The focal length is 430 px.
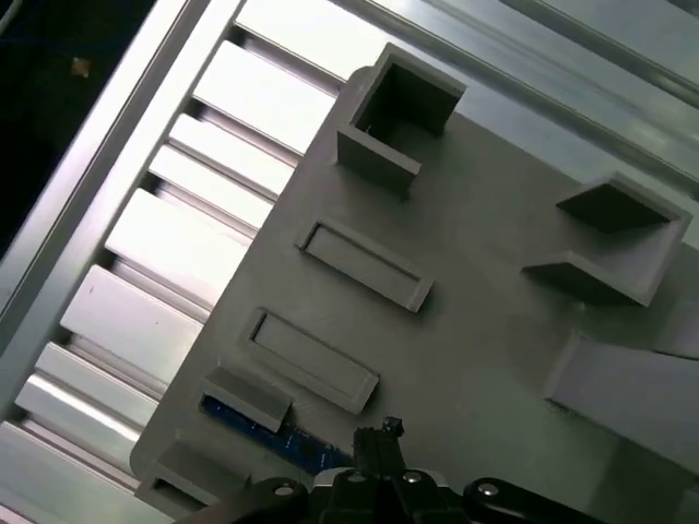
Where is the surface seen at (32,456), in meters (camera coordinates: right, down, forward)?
(-0.139, 0.083, 0.189)

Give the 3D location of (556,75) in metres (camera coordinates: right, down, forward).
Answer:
(0.097, -0.090, 0.200)

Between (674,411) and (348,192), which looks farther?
(348,192)

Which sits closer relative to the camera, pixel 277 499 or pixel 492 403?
pixel 277 499

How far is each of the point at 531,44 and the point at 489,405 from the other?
0.167 m

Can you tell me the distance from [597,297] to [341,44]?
0.156m

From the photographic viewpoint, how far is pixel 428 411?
0.609 ft

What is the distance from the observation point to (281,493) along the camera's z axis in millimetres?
102

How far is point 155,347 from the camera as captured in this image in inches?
7.53

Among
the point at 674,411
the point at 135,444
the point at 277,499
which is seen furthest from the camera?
the point at 135,444

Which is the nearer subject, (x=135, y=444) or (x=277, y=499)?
(x=277, y=499)

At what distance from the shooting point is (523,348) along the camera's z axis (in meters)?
0.187

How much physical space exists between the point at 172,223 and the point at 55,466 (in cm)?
11.9

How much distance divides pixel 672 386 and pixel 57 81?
126.3 centimetres

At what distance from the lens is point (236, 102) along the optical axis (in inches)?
7.76

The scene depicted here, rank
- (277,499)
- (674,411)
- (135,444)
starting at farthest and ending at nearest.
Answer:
(135,444), (674,411), (277,499)

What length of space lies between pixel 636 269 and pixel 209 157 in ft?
0.595

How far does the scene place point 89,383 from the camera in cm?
19.1

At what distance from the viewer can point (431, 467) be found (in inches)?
7.29

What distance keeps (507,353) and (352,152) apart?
0.108 metres

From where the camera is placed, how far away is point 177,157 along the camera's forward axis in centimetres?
19.6

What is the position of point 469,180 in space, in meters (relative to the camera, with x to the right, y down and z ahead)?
(0.053, -0.038, 0.190)

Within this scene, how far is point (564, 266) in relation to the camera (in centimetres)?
15.7
